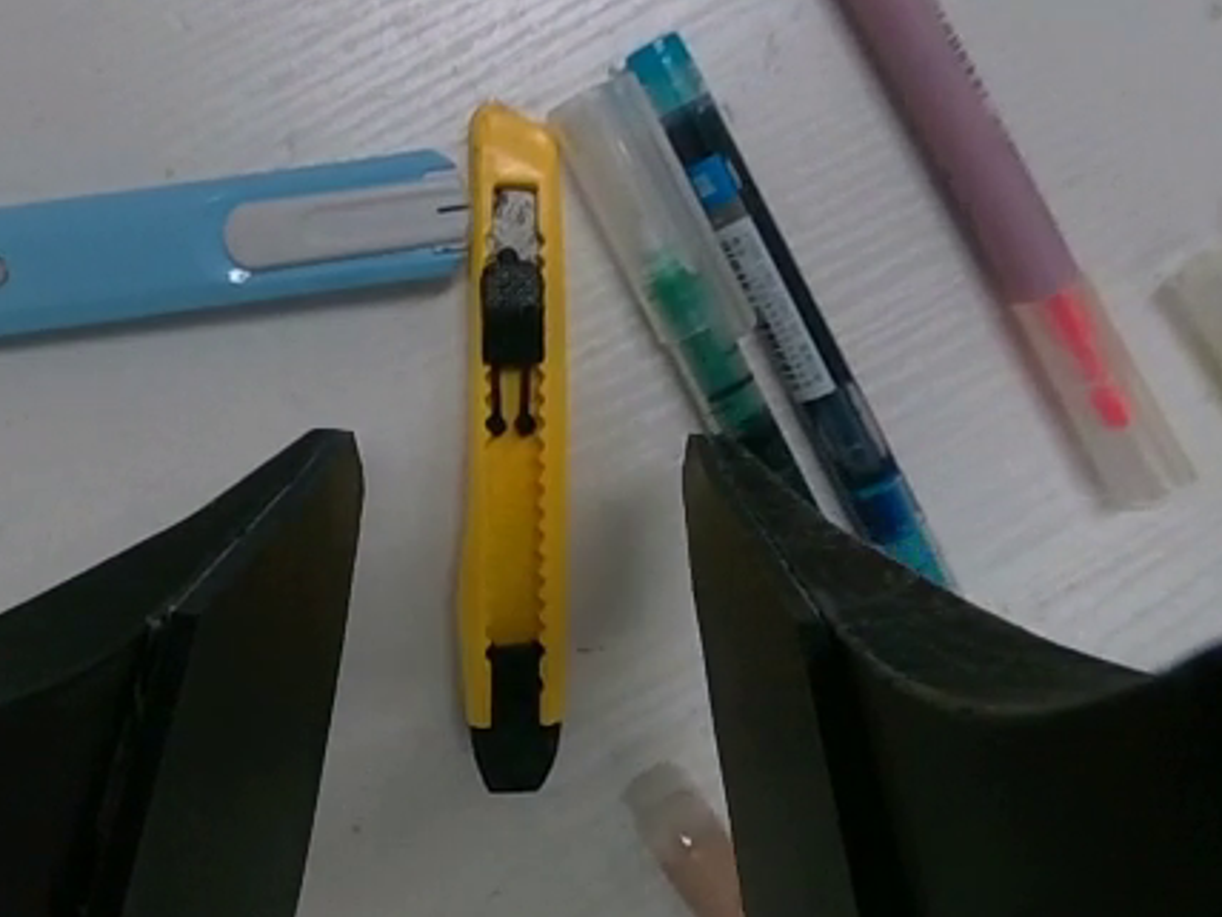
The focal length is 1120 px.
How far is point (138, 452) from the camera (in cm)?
16.8
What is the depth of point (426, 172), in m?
0.160
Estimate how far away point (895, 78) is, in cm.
17.4
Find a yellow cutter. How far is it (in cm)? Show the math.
Pixel: (512, 567)
Edges: (513, 112), (513, 789)
Size in pixels = 789 - 112 = 677 px
Physical size ≈ 10.2 cm
Depth = focal length * physical size / size in pixels = 1120 * 10.2 / 677 = 16.9 cm
